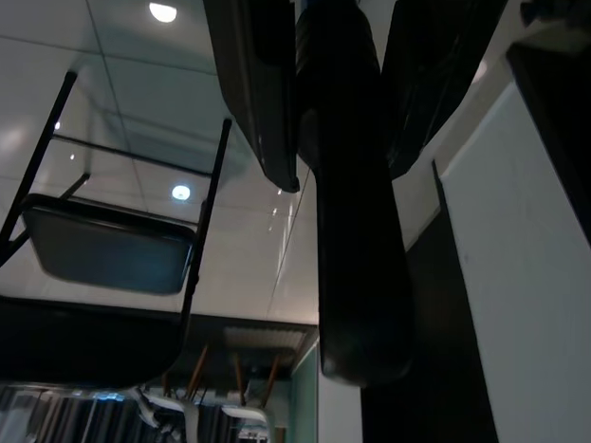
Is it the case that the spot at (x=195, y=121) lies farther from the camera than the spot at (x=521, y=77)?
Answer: yes
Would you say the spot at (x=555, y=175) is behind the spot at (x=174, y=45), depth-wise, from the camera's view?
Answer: no
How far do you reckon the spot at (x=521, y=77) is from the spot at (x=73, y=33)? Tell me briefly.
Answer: The estimated distance from the spot at (x=73, y=33) to the spot at (x=521, y=77) is 87cm.
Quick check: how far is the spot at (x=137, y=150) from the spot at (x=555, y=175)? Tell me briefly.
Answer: Straight-line distance, the spot at (x=137, y=150) to the spot at (x=555, y=175): 93cm.
